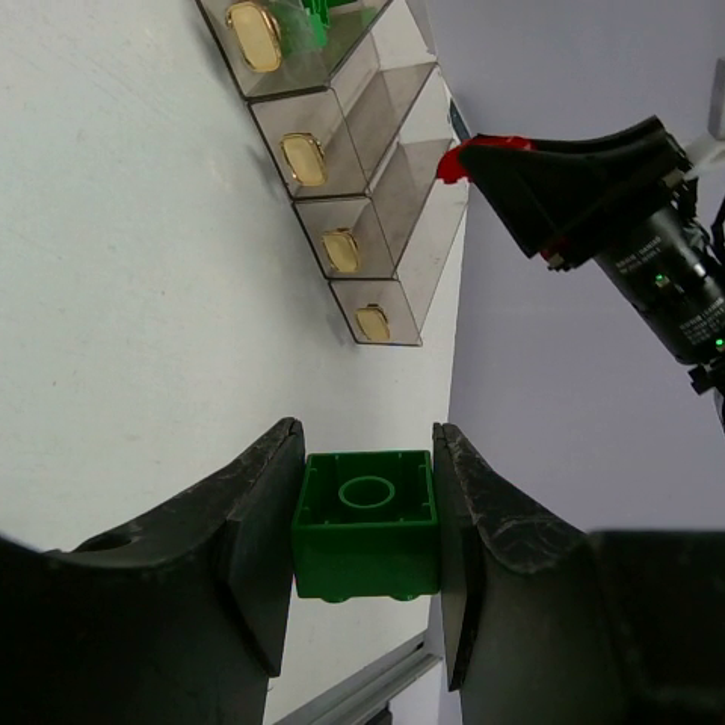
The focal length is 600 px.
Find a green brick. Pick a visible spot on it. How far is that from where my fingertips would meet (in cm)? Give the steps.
Where the fingertips would meet: pixel (369, 435), depth ≈ 14.9 cm
Green brick: pixel (366, 514), depth ≈ 13.1 cm
Forward = object depth − fingertip depth = 13.1 − 14.9 = -1.8 cm
Right of the fingertips ≈ 0.0 cm
Down from the fingertips ≈ 1.6 cm
Straight-line distance = √(forward² + right² + down²) = √((-1.8)² + 0.0² + 1.6²) = 2.4 cm
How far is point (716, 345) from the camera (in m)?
0.367
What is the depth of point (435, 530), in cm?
12.3
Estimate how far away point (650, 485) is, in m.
0.757
